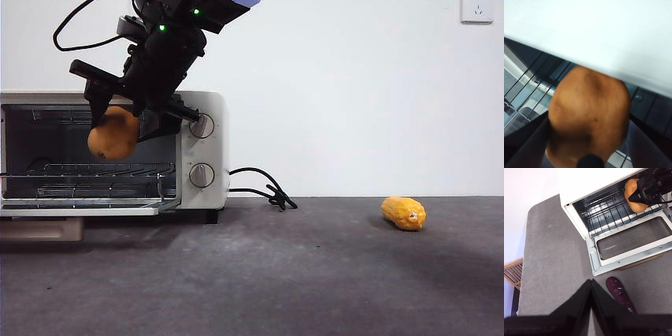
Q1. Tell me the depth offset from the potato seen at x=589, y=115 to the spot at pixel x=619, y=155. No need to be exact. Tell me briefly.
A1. By about 6 inches.

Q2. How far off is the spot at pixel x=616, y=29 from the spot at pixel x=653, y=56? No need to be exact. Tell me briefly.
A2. Estimated: 1 inch.

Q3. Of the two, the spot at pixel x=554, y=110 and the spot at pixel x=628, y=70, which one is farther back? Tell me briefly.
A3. The spot at pixel x=554, y=110.

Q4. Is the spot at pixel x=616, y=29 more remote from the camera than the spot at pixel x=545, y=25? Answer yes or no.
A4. No

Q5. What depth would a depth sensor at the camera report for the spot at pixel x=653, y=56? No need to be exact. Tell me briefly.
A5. Somewhere near 3 inches.

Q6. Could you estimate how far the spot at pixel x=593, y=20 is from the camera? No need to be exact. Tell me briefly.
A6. About 4 inches.

